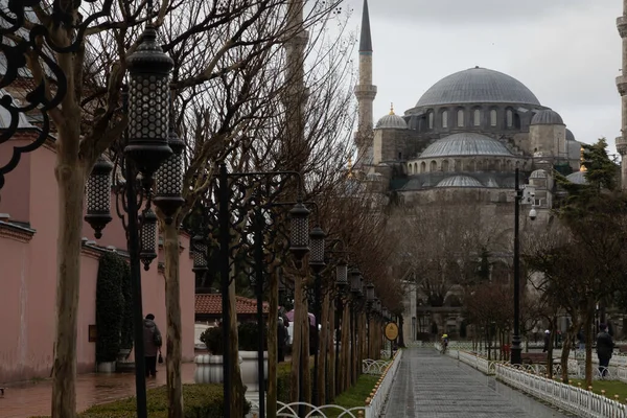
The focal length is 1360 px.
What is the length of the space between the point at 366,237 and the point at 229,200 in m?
20.0

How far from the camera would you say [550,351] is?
1237 inches

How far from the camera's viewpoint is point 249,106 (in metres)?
15.9

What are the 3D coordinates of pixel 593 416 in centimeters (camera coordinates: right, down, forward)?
(403, 299, 1967)

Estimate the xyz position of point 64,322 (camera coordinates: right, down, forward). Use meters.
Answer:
(-1.46, 0.66, 7.96)

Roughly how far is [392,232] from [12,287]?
48.6 metres

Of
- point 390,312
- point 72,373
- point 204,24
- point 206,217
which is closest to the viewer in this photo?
point 72,373

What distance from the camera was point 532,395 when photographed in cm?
2781

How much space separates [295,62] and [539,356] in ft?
108

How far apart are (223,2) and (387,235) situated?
44045mm

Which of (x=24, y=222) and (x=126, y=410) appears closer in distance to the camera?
(x=126, y=410)

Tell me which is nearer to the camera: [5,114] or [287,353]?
[5,114]

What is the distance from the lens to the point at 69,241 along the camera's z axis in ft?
26.4

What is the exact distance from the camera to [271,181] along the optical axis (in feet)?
58.7

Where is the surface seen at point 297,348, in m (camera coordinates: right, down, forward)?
(-0.22, 1.93, 18.84)

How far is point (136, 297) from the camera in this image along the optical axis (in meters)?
8.38

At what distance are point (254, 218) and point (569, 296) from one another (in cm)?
1679

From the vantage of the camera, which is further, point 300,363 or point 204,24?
point 300,363

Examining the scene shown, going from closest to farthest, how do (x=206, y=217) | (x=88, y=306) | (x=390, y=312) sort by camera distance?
(x=206, y=217) < (x=88, y=306) < (x=390, y=312)

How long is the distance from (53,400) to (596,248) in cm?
2223

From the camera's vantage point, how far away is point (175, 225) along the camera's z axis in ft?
40.9

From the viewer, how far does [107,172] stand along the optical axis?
960cm

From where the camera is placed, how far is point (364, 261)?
34.7 metres
